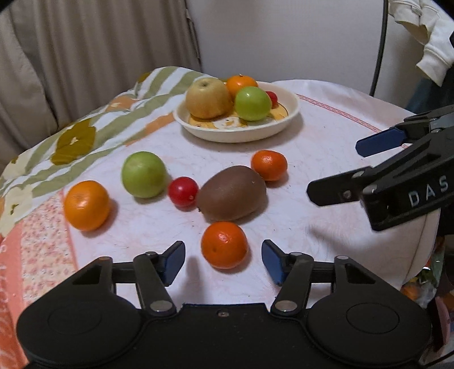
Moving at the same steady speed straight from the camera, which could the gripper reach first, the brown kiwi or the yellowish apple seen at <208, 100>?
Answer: the brown kiwi
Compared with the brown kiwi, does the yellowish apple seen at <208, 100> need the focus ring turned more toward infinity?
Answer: yes
